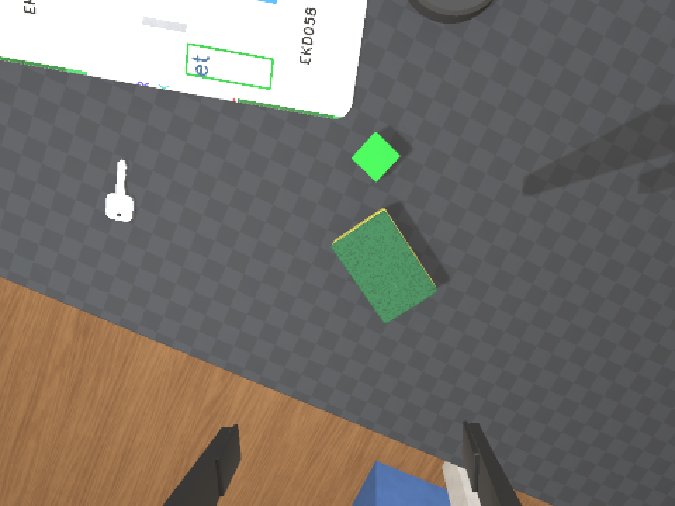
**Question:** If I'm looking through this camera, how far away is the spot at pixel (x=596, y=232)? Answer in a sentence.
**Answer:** In this image, the depth of the spot at pixel (x=596, y=232) is roughly 366 millimetres.

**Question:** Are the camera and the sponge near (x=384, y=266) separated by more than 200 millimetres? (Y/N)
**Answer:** Y.

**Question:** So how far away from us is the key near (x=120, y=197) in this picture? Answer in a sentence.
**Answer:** Looking through the camera, the key near (x=120, y=197) is about 395 millimetres away.

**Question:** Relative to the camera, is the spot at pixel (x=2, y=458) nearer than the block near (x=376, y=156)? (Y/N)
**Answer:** N.

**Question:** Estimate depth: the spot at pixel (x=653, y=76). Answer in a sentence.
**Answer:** The camera's distance to the spot at pixel (x=653, y=76) comes out to 334 millimetres.

